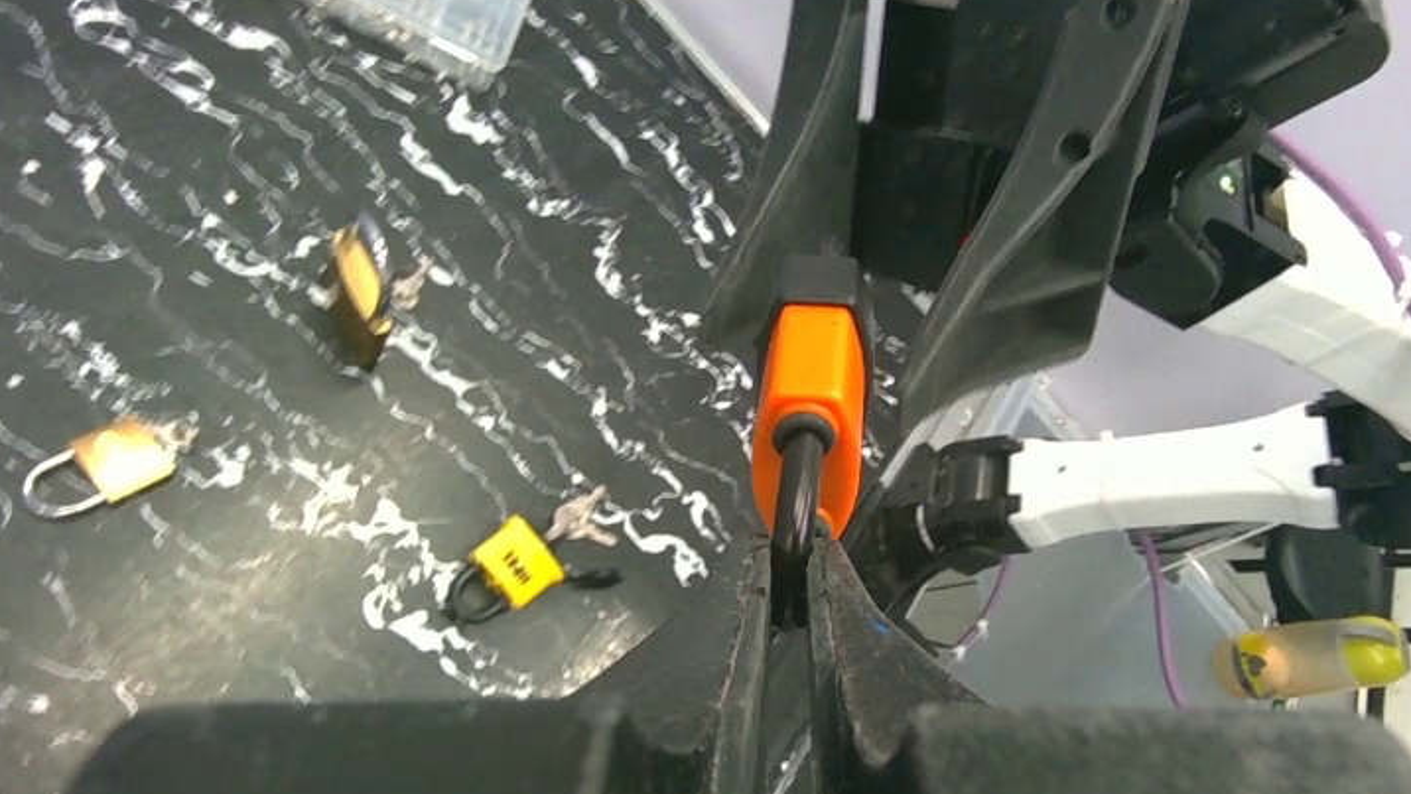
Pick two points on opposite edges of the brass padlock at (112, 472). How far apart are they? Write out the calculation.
Actual span ≈ 3.7 cm
Edges: (94, 432), (124, 499)
Span in the image = sqrt((124 - 94)^2 + (499 - 432)^2) = 73 px
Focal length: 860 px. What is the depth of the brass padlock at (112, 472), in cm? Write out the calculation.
Distance from the camera = focal length * actual span / span in the image = 860 * 3.7 / 73 = 43.6 cm
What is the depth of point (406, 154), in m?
0.59
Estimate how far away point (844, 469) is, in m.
0.15
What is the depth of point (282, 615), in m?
0.46
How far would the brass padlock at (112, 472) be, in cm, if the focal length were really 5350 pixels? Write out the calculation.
Distance from the camera = focal length * actual span / span in the image = 5350 * 3.7 / 73 = 271.2 cm
